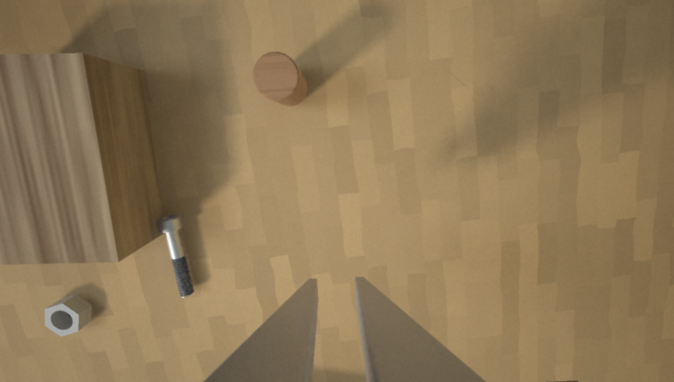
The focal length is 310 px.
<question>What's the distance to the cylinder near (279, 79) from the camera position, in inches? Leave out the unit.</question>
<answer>5</answer>
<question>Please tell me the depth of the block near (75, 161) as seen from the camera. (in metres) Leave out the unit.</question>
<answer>0.13</answer>
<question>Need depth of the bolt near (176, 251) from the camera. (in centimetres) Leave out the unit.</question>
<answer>18</answer>
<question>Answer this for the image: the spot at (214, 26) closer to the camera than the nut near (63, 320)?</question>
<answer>yep</answer>
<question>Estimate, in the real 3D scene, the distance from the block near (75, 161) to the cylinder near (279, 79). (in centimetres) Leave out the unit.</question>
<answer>9</answer>
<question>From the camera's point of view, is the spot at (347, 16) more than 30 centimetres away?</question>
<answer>nope</answer>
